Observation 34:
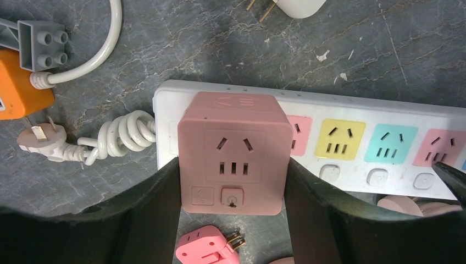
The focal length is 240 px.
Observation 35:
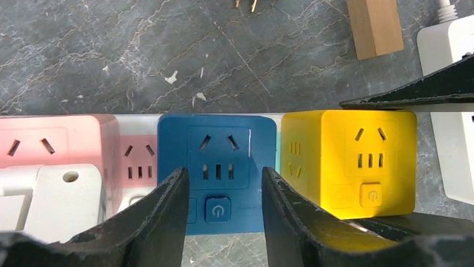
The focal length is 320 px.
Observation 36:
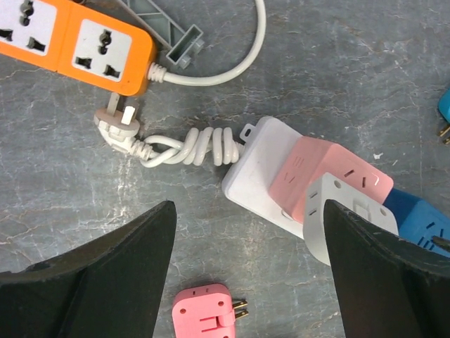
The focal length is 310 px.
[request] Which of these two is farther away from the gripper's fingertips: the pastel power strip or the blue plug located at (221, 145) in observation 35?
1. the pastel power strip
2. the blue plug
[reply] 1.
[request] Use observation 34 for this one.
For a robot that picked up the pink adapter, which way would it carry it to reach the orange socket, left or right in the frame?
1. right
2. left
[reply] 2.
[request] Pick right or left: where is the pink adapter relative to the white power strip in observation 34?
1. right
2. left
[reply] 2.
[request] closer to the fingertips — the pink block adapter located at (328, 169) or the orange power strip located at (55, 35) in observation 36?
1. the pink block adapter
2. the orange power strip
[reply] 1.
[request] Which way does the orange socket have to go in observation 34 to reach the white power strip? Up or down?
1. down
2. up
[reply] 1.
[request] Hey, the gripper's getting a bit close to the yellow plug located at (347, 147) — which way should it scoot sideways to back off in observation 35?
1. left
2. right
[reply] 1.
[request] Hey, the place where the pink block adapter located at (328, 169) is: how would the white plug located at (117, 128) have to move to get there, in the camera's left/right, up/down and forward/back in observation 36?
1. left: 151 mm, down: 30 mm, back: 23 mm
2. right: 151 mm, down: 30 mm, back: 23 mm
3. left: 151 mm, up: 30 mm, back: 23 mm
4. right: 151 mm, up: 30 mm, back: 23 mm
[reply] 2.
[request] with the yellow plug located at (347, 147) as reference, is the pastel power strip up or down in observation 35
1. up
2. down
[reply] 2.
